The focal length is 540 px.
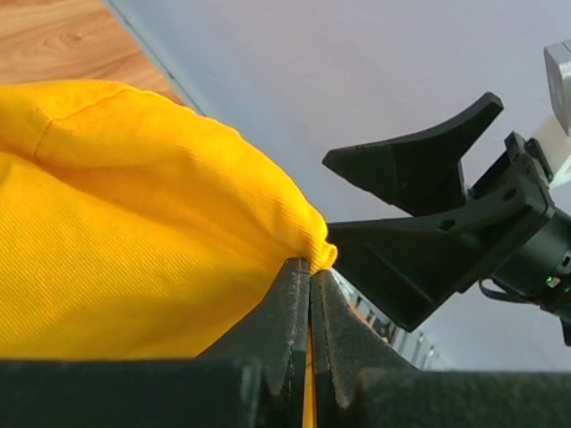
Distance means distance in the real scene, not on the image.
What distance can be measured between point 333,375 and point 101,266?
0.092 meters

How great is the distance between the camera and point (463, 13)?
629 mm

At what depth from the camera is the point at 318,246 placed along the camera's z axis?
0.479 feet

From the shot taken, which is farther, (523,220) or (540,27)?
(540,27)

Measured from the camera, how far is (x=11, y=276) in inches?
5.62

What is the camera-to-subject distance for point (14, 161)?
155 mm

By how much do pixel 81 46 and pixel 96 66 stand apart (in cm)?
2.9

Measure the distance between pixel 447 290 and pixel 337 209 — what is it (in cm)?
54.7

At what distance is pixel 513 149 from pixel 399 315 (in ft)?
0.392

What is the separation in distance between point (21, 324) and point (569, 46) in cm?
28.2

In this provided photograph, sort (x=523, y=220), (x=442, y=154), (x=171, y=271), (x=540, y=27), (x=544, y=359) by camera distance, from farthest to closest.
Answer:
(x=544, y=359) > (x=540, y=27) > (x=442, y=154) > (x=523, y=220) > (x=171, y=271)

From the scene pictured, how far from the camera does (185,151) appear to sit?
15.1 centimetres

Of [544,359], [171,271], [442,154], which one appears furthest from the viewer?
[544,359]

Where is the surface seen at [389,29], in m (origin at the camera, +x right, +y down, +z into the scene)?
(0.132, -0.235, 0.673)

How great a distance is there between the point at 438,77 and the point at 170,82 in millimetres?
382

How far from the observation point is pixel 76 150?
6.01 inches

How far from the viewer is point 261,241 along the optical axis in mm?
150

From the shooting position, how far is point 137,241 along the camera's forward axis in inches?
5.88

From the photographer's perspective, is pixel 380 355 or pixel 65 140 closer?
pixel 380 355

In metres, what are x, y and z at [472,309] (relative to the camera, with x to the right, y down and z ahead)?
(0.288, 0.147, 0.810)

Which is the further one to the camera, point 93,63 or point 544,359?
point 544,359

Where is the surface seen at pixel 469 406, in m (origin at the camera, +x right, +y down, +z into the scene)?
(0.011, 0.012, 0.032)

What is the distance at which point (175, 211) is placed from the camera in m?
0.155
